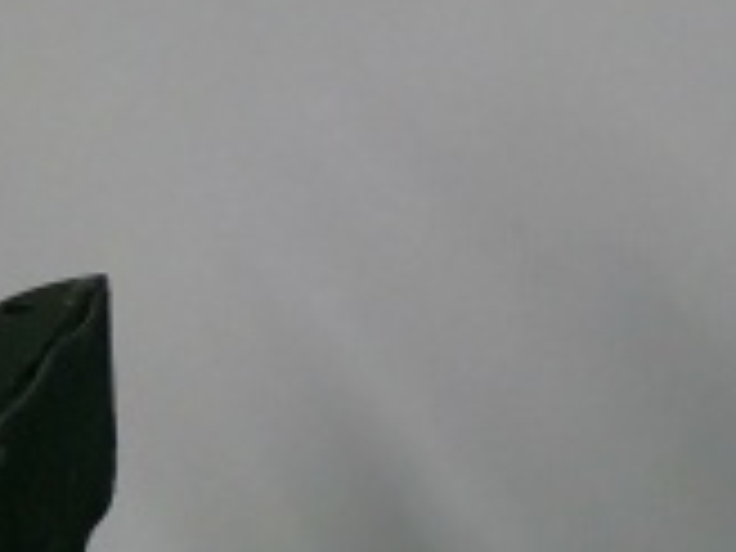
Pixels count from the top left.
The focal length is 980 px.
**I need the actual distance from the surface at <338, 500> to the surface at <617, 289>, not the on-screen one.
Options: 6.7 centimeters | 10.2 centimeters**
6.7 centimeters

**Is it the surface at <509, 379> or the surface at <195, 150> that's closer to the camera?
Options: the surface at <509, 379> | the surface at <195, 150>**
the surface at <509, 379>

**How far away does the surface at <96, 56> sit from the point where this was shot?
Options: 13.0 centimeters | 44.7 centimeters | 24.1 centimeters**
24.1 centimeters

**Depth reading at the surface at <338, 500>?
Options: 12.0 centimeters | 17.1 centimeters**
17.1 centimeters

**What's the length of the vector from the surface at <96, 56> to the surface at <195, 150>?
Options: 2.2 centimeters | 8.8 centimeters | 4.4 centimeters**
4.4 centimeters

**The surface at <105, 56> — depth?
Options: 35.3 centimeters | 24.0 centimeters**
24.0 centimeters

